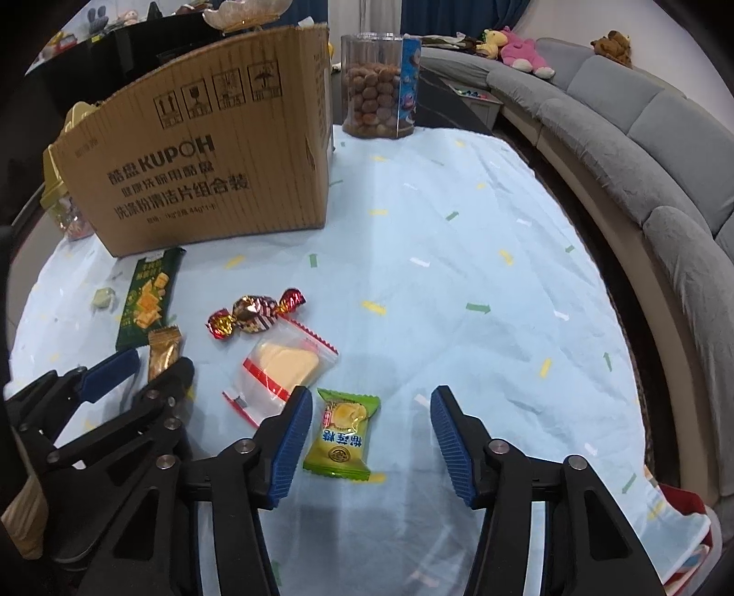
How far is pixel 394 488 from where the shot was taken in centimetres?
11.6

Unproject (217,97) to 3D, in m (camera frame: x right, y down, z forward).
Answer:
(-0.086, -0.122, 0.105)

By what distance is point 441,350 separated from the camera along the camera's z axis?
0.154 m

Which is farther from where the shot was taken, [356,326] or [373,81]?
[373,81]

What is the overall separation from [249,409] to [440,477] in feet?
0.337

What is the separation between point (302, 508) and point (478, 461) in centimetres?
8.9

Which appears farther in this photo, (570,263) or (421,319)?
(570,263)

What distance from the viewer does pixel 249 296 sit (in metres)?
0.153

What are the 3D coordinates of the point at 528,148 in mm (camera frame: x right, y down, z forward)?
(778, -828, 1059)

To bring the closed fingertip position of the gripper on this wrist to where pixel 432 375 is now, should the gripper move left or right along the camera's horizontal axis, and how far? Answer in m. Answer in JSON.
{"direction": "right", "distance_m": 0.031}

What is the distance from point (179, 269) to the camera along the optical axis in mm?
189

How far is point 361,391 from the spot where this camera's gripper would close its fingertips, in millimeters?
14

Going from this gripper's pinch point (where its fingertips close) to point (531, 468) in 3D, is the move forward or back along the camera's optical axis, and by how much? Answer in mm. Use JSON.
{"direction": "back", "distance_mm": 65}

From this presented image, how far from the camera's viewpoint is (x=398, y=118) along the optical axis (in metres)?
0.280

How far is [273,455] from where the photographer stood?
75 millimetres

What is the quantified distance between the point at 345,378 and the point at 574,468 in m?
0.115

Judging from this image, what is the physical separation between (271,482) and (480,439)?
6.6 centimetres

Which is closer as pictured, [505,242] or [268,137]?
[268,137]

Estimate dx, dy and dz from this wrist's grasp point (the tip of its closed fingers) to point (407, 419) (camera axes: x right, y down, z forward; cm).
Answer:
(1.7, 1.5, 0.5)

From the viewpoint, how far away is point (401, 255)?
7.55 inches

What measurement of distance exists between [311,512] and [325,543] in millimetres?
18

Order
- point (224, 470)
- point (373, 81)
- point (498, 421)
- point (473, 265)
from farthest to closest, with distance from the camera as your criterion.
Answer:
point (373, 81)
point (473, 265)
point (498, 421)
point (224, 470)

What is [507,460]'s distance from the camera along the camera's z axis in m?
0.069

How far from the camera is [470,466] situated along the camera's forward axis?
2.84 inches

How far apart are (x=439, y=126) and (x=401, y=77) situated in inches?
5.34

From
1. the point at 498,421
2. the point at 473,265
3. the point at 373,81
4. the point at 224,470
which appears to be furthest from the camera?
the point at 373,81

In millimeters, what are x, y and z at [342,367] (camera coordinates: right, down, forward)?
(-15, 28, 149)
